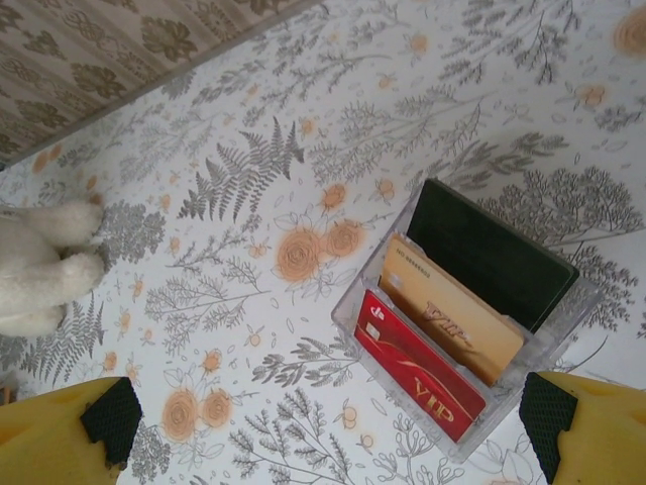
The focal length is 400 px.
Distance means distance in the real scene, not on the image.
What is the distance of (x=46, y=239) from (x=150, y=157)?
0.484 ft

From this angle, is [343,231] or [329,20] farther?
[329,20]

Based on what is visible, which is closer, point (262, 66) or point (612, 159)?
point (612, 159)

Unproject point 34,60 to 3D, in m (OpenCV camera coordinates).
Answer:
(-0.384, -0.240, 0.514)

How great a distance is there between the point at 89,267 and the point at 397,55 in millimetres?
386

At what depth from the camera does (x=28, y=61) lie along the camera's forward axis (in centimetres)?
51.6

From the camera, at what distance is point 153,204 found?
441 millimetres

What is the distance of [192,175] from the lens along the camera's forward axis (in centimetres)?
42.3

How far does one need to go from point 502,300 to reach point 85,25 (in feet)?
1.798

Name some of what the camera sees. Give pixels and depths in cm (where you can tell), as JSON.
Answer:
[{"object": "dark card", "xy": [496, 265], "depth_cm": 19.7}, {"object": "clear box", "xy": [357, 295]}, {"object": "red card", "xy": [414, 379], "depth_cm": 23.0}, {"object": "tan card", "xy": [454, 323], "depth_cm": 21.1}, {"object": "plush toy", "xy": [41, 273], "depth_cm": 40.8}]

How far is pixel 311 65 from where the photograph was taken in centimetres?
38.4

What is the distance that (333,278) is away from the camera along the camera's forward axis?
0.999 ft

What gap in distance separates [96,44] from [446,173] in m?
0.476

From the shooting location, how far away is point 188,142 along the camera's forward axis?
1.456 ft

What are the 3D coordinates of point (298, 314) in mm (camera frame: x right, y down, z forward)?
(-22, 57, 310)

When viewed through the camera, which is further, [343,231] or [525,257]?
[343,231]

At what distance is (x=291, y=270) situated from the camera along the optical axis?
326mm

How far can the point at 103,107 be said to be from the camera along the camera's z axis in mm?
602
